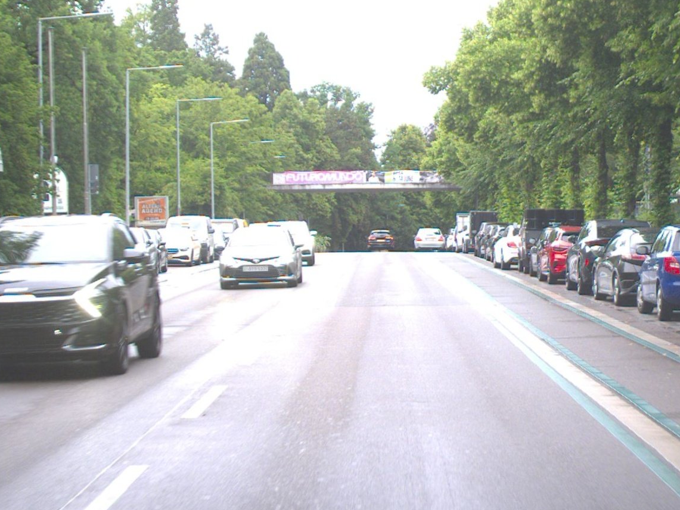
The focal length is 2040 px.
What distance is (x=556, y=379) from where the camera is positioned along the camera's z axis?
19.9 metres

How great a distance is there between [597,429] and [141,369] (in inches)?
270

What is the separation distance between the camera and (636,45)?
53.8m

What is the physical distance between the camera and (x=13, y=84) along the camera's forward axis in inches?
2433

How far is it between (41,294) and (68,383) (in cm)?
109

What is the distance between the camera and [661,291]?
34.0 m

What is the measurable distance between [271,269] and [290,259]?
0.52m

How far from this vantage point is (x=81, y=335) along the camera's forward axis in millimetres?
20400

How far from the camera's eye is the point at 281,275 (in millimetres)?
48454

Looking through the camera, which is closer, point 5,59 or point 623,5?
point 623,5

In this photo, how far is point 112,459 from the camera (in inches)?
520

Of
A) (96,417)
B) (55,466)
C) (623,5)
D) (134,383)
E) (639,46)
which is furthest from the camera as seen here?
(639,46)

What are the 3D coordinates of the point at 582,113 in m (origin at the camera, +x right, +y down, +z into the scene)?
(8.49, -4.92, 71.27)

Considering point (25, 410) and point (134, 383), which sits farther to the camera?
point (134, 383)

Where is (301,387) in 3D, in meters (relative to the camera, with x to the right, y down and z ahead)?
(-0.35, 1.20, 18.66)

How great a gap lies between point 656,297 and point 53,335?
1620cm

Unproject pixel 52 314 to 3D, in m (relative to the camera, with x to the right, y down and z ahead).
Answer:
(-2.87, 0.59, 20.47)

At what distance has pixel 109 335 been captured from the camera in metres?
20.4

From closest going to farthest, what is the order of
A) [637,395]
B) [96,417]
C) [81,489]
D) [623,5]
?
[81,489] < [96,417] < [637,395] < [623,5]

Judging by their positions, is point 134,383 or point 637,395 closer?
point 637,395

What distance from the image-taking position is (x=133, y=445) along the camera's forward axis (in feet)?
45.4

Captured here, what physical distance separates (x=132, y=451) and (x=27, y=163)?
4897 cm

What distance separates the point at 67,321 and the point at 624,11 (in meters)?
30.3
